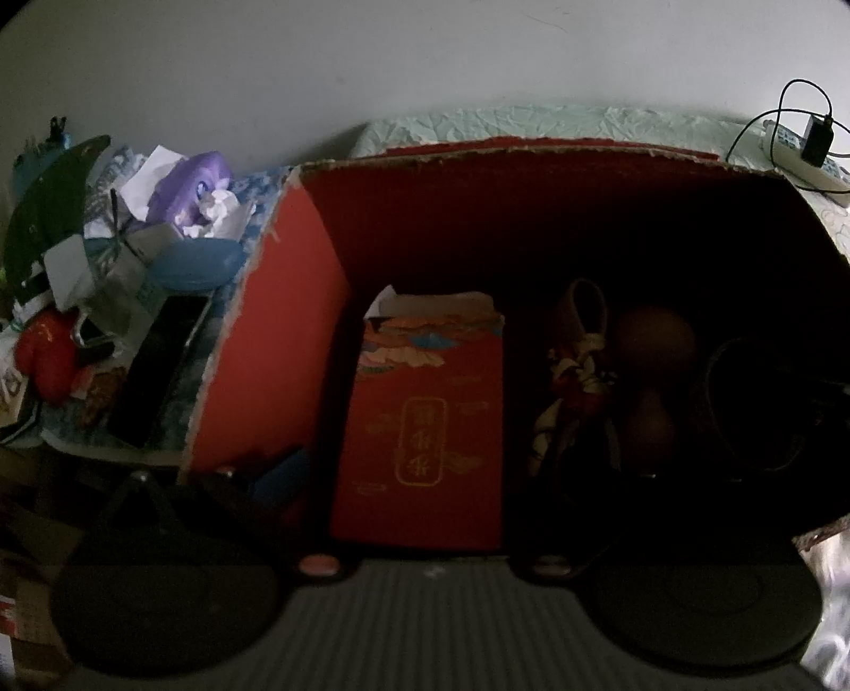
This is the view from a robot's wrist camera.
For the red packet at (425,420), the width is 8 cm.
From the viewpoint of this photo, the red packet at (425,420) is 19 cm away.
